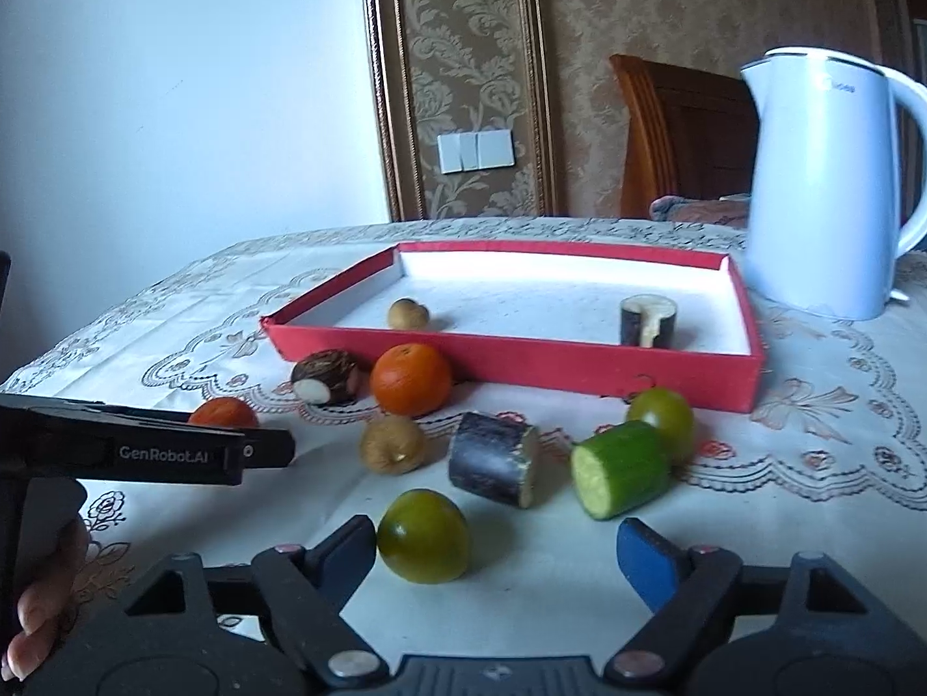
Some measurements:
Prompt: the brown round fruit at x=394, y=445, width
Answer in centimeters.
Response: That'd be about 3.1 cm.

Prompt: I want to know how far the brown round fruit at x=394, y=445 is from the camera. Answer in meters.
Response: Close to 0.210 m.

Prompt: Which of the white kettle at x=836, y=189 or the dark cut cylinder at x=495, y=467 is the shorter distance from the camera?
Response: Closer: the dark cut cylinder

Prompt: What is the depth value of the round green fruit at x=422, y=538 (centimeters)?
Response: 15.0 cm.

